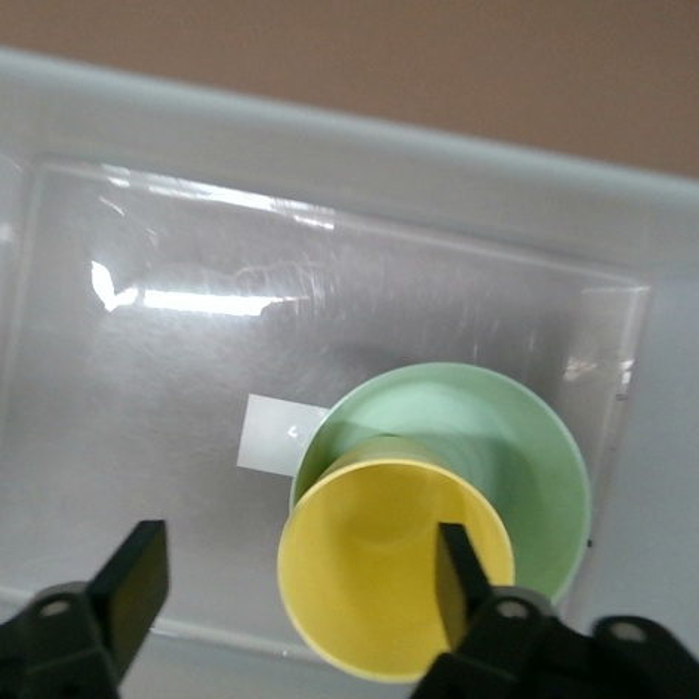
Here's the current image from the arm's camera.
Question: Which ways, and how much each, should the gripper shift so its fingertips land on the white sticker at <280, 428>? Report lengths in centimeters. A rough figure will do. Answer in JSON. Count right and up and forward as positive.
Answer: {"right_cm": -2, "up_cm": 1, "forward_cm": 11}

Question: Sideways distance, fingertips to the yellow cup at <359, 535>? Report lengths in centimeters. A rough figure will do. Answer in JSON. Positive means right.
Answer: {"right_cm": 2}

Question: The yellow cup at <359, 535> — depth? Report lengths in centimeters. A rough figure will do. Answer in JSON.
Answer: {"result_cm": 27}

